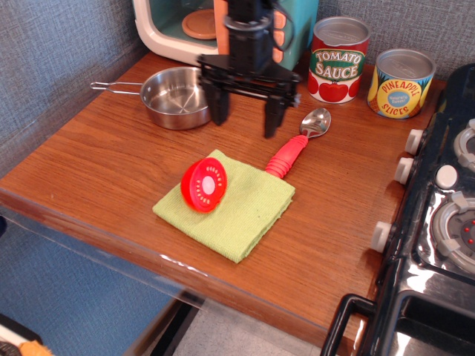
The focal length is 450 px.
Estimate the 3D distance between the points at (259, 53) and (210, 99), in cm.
7.1
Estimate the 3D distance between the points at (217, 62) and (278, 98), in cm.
6.8
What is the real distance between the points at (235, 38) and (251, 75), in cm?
3.6
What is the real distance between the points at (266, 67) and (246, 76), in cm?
2.2
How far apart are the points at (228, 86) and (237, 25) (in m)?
0.069
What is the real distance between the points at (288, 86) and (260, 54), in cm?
3.9
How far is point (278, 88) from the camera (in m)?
0.407
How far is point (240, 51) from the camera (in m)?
0.394
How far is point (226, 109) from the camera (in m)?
0.467
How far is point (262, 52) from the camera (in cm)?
40.1
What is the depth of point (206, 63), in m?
0.423
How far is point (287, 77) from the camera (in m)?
0.399
